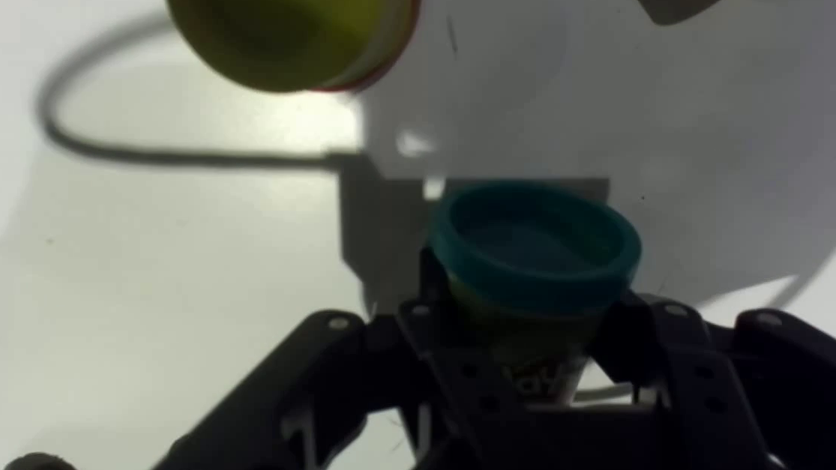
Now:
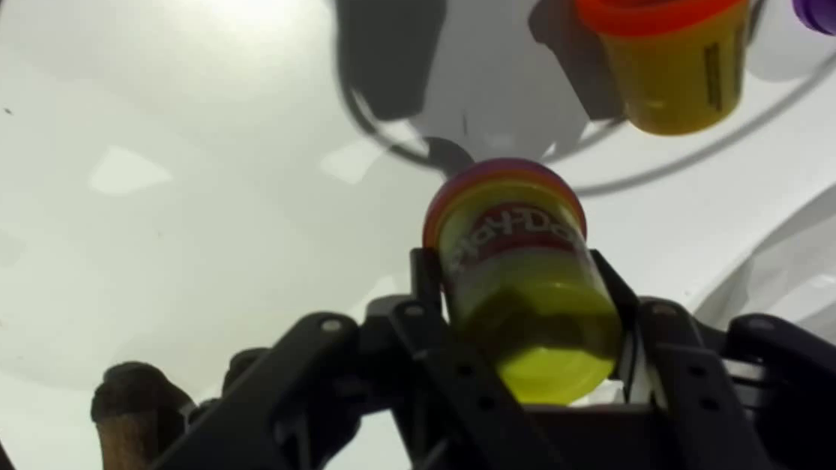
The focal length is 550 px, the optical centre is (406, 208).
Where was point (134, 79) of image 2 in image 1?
[4, 5]
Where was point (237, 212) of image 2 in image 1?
[161, 210]
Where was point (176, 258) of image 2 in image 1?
[87, 287]
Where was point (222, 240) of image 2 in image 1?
[145, 257]
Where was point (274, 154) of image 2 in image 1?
[200, 113]
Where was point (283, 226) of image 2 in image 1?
[226, 231]
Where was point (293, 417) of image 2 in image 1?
on the gripper
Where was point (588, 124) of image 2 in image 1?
[664, 30]
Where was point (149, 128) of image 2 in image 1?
[31, 81]
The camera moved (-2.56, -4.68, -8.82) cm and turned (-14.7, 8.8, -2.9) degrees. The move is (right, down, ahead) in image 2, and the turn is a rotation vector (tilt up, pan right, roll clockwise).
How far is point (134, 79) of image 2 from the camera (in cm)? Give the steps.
In image 1: (4, 5)
Lens distortion: small
Without the rotation = (4, 5) rotated by (14.7, -8.8, 2.9) degrees = (-212, -259)
Shift in x = -212 - 134 = -346 px
Pixels from centre = -212 - 406 = -618 px
Depth = (focal length · move right - pixels from centre · move ahead) / shift = (550 · (-2.56) - (-618) · (-8.82)) / (-346) = (-1408 - 5450.76) / (-346) = -6858.76 / (-346) = 19.8 cm
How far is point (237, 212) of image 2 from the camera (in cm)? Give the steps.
In image 1: (161, 210)
Lens distortion: small
Without the rotation = (161, 210) rotated by (14.7, -8.8, 2.9) degrees = (43, 43)
Shift in x = 43 - 237 = -194 px
Pixels from centre = 43 - 406 = -363 px
Depth = (focal length · move right - pixels from centre · move ahead) / shift = (550 · (-2.56) - (-363) · (-8.82)) / (-194) = (-1408 - 3201.66) / (-194) = -4609.66 / (-194) = 23.8 cm
